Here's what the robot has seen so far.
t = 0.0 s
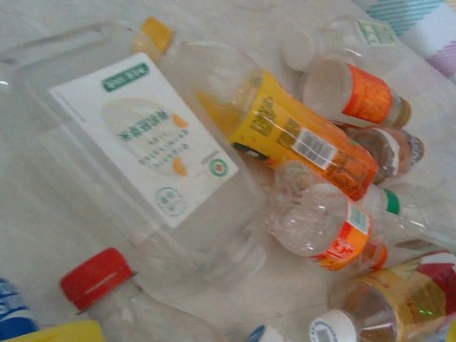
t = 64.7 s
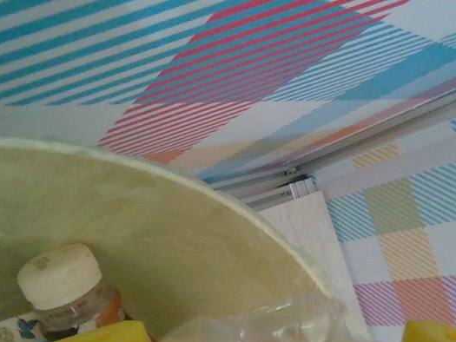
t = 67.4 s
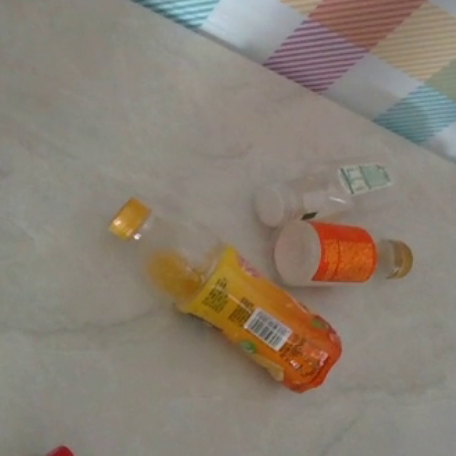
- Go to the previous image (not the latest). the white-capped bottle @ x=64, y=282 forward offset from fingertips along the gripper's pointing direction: 2 in.
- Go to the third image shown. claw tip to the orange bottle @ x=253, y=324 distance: 13 in.
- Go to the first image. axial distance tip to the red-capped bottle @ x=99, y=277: 2 in.
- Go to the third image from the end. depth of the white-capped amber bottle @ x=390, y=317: 10 in.
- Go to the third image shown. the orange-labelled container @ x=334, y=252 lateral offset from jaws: 3 in to the right.
